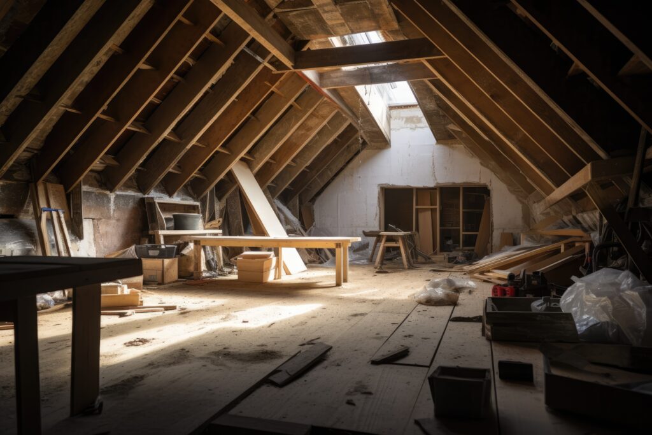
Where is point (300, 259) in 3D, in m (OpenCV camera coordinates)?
(-0.44, 0.73, 8.02)

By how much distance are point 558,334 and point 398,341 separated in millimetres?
962

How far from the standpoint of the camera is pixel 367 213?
36.0 feet

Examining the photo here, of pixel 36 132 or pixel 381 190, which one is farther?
pixel 381 190

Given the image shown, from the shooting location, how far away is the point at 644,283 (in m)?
2.74

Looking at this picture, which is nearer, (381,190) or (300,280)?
(300,280)

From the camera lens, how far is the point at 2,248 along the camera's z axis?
4914 millimetres

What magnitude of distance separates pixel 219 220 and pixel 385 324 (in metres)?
4.78

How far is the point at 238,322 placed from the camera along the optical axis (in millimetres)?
3713

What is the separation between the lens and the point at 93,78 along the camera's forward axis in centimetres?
496

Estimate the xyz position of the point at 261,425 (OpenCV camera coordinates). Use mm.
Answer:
(-244, 784, 1739)

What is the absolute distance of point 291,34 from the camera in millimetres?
5914

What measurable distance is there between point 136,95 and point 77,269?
4230 mm

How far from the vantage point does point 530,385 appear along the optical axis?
217 centimetres

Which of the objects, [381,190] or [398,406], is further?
[381,190]

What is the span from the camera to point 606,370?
2148 millimetres

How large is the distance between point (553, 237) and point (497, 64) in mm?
4599

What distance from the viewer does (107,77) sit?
16.1 feet

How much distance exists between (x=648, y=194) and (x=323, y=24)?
3.84 m

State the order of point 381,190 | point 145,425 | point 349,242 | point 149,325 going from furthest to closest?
point 381,190 > point 349,242 > point 149,325 > point 145,425

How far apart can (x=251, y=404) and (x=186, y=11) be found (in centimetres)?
429

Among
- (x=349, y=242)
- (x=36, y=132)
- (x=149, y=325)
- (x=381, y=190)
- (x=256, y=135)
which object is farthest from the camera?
(x=381, y=190)

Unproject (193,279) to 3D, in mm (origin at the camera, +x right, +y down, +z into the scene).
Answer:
(-1877, 887, 6547)
